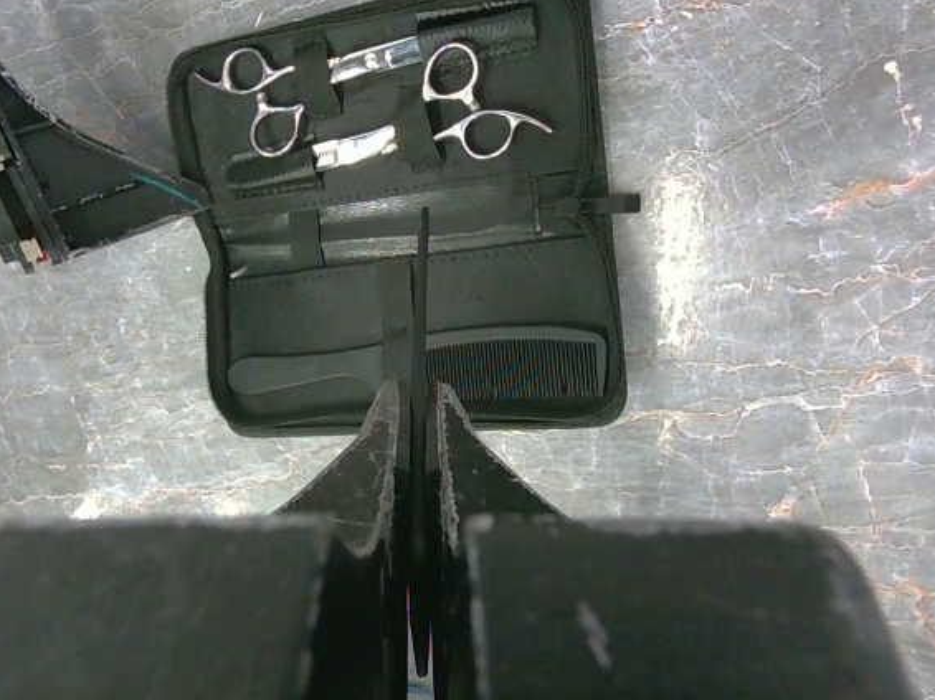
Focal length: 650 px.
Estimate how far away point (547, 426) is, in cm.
31.9
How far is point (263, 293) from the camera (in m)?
0.363
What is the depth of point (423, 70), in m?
0.314
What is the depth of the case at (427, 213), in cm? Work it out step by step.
Actual size ~ 21.9 cm
Edge pixels: (207, 247), (606, 187)
Apparent size = sqrt((606 - 207)**2 + (247 - 187)**2) = 403 px
Distance = focal length * actual size / apparent size = 650 * 21.9 / 403 = 35.3 cm
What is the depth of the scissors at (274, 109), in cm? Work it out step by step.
Actual size ~ 5.7 cm
Edge pixels: (230, 54), (298, 139)
Apparent size = sqrt((298 - 230)**2 + (139 - 54)**2) = 109 px
Distance = focal length * actual size / apparent size = 650 * 5.7 / 109 = 34.0 cm
